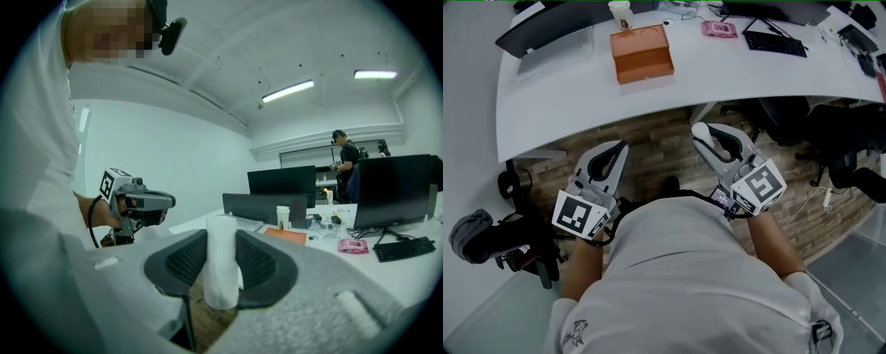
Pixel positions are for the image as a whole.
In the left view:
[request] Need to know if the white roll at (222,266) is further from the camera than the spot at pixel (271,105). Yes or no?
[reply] No
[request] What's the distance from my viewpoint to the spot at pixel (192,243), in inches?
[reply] 3.0
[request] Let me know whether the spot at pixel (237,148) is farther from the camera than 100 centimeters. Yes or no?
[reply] Yes
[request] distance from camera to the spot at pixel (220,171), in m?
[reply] 2.374
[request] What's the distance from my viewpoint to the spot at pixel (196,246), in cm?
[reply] 8.3
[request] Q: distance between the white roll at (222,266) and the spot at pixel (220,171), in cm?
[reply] 229.5
